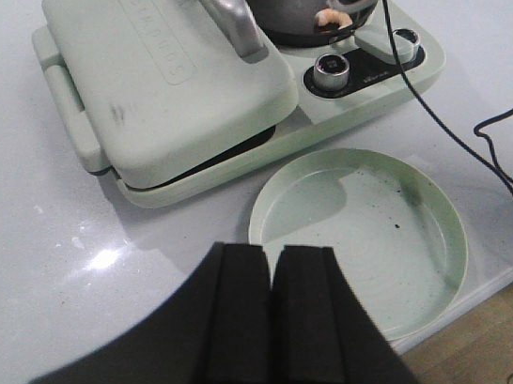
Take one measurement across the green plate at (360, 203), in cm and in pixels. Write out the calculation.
Real span ≈ 18.3 cm
Edges: (274, 175), (458, 288)
Span in pixels = √((458 - 274)² + (288 - 175)²) = 216 px
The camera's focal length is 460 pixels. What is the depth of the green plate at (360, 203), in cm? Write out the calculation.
Distance = focal length · real span / span in pixels = 460 · 18.3 / 216 = 39.0 cm
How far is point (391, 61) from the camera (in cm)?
41.7
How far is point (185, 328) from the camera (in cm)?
7.9
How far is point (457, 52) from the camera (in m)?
0.565
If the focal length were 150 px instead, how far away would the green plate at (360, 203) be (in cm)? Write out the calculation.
Distance = focal length · real span / span in pixels = 150 · 18.3 / 216 = 12.7 cm
